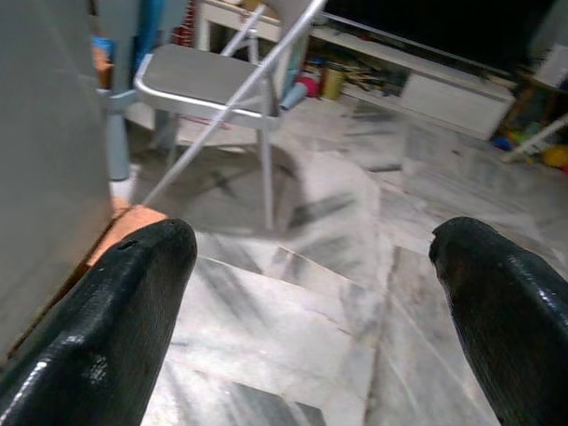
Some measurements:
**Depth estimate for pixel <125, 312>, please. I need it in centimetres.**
6.3 centimetres.

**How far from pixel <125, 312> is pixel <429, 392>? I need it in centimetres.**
104.4 centimetres.

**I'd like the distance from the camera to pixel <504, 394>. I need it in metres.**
0.071 metres.

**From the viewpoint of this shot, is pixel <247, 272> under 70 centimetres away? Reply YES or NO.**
NO.

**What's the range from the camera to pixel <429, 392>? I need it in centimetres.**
93.3 centimetres.

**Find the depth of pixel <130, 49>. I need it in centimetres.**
103.4 centimetres.

